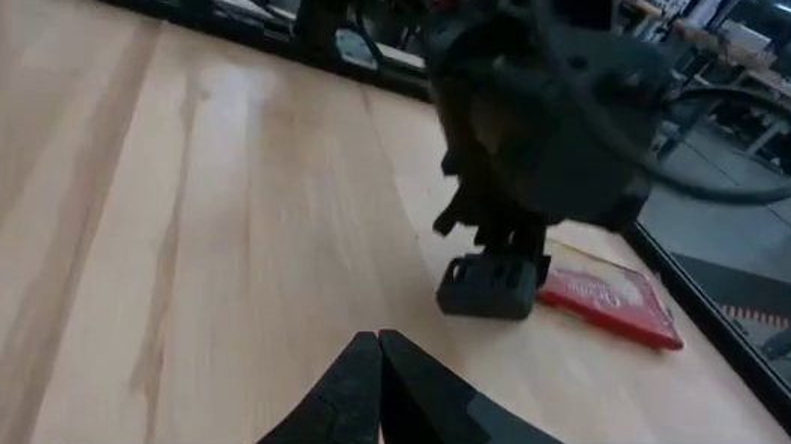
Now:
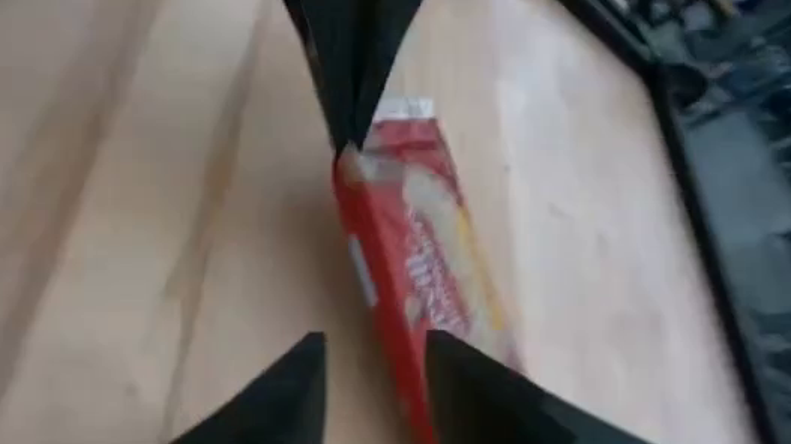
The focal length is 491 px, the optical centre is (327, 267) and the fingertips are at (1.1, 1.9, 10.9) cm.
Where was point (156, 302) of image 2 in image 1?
[124, 393]
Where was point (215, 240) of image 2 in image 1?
[166, 339]
